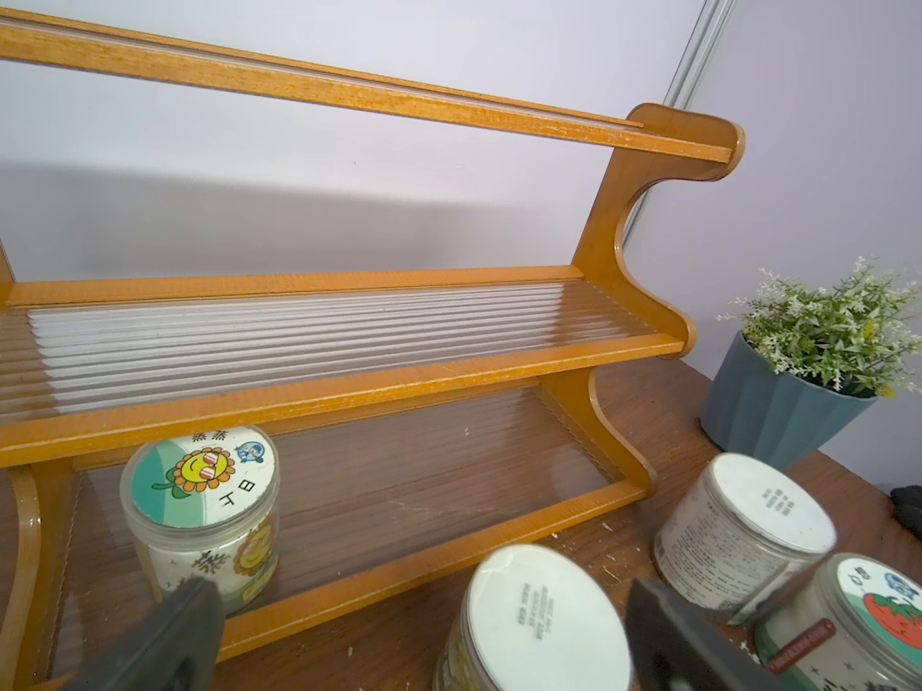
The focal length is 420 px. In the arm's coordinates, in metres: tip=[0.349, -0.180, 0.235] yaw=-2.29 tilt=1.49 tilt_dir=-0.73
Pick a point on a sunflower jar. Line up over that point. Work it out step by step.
Sunflower jar: at (205, 512)
Where the gripper would land: below the image
Offset right in the image ~ -0.096 m
Offset up in the image ~ 0.095 m
Image right, in the arm's axes = (cos(yaw), sin(yaw)) = (cos(-2.29), sin(-2.29)) = (-0.659, -0.752)
Image up, in the arm's axes = (-sin(yaw), cos(yaw)) = (0.752, -0.659)
Move = offset right * image right + offset up * image up = -0.096 * (-0.659, -0.752) + 0.095 * (0.752, -0.659) = (0.135, 0.010) m
Goal = tip + move = (0.349, -0.180) + (0.135, 0.010) = (0.484, -0.170) m
Distance to move = sqrt(0.135**2 + 0.010**2) = 0.135 m
Lined up before the move (within 0.02 m)? 0.135 >= 0.02, so no
